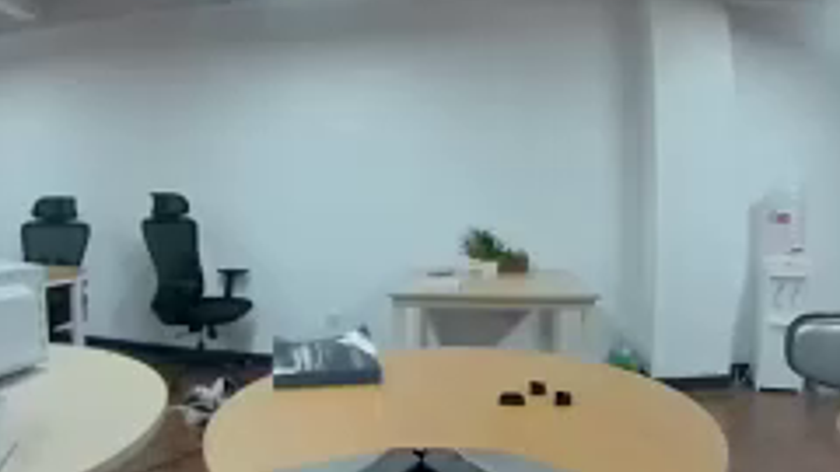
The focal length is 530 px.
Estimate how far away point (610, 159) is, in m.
3.39
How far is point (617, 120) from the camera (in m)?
3.38
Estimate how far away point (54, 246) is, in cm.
325.7
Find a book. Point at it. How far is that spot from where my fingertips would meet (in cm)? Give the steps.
Where the fingertips would meet: pixel (456, 442), depth ≈ 11.0 cm
Book: pixel (327, 351), depth ≈ 128.9 cm
Ahead = object depth - fingertip depth = 128.9 - 11.0 = 117.9 cm
Right of the fingertips ≈ -23.9 cm
Down from the fingertips ≈ 32.9 cm
Total distance = sqrt(ahead^2 + right^2 + down^2) = sqrt(117.9^2 + (-23.9)^2 + 32.9^2) = 124.7 cm
